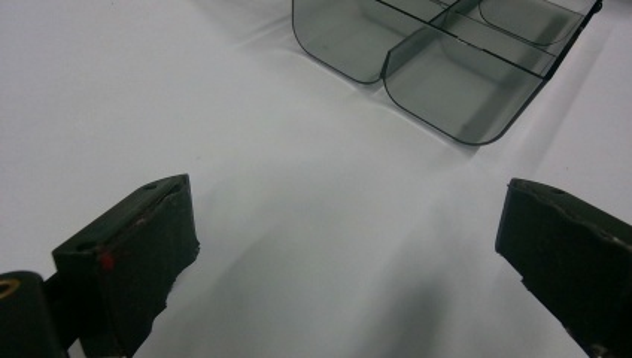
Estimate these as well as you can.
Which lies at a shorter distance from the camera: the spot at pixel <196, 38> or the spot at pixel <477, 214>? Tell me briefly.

Should be the spot at pixel <477, 214>.

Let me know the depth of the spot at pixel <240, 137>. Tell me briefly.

Depth: 14.6cm.

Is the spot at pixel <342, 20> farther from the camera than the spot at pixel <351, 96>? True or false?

True

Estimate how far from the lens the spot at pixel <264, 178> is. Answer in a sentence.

The depth is 13.5cm.

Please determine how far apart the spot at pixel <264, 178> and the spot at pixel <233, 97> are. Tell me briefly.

~5.2cm

